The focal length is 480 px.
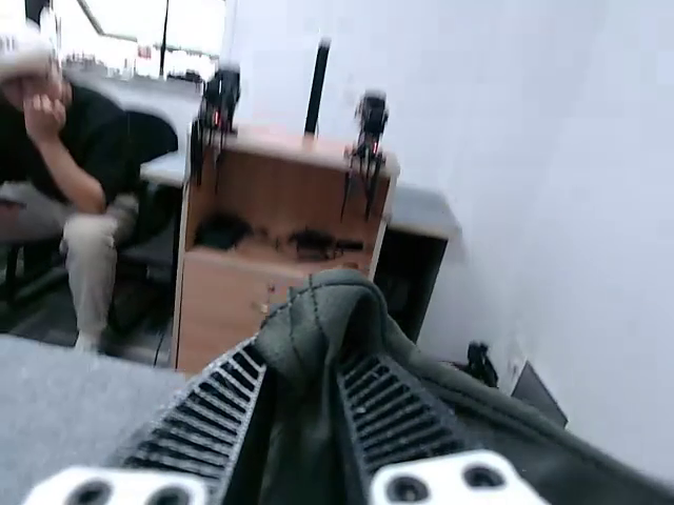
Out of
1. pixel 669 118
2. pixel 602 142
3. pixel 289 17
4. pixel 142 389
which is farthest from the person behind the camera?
pixel 289 17

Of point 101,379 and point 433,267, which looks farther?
point 433,267

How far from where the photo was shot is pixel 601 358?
3.500 ft

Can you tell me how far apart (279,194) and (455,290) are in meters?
0.72

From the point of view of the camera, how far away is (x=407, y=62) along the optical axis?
144.5 cm

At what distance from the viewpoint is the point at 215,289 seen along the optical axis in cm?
116.1

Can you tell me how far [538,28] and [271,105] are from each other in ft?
2.64

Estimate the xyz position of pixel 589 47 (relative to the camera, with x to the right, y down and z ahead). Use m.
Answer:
(0.729, -0.548, 1.323)

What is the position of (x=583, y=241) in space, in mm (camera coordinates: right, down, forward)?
(645, -13, 1198)

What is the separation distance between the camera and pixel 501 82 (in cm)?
141.5

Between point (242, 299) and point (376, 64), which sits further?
point (376, 64)

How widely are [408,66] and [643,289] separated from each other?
0.88 m

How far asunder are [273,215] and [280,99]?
0.43m

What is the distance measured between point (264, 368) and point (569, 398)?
4.130 feet

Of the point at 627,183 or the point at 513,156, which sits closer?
the point at 627,183

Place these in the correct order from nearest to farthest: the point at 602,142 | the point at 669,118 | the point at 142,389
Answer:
the point at 142,389, the point at 669,118, the point at 602,142

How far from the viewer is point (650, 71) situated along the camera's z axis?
3.377 ft

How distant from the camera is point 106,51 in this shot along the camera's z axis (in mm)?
1642

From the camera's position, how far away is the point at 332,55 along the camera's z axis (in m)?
1.46

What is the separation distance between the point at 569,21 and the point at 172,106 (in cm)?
122.7

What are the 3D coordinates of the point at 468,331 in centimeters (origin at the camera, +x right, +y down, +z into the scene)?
(49.3, 29.4, 165.1)

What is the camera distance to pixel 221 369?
10.5 cm

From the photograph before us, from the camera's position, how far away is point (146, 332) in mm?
1694
